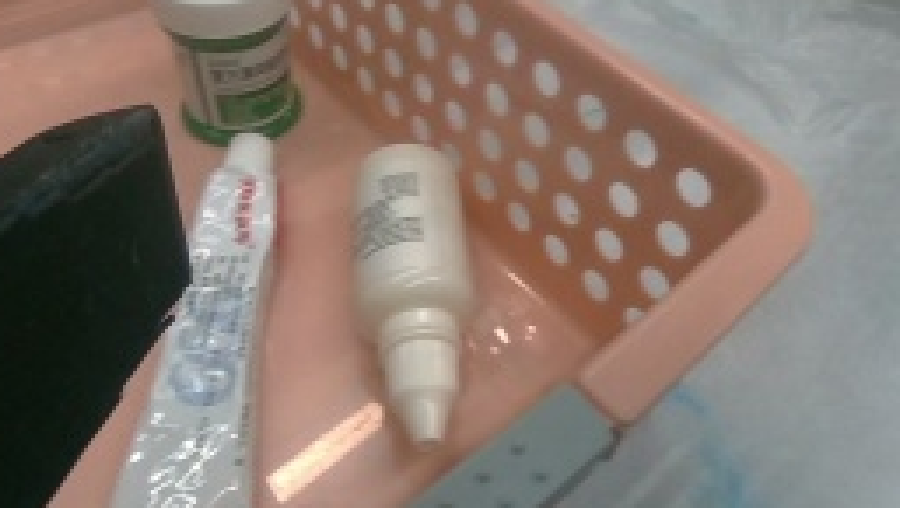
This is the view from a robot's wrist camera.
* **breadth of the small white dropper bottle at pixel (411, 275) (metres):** 0.03
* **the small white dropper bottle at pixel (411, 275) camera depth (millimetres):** 180
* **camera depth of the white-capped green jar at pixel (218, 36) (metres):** 0.22
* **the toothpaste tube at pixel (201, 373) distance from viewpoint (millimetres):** 175
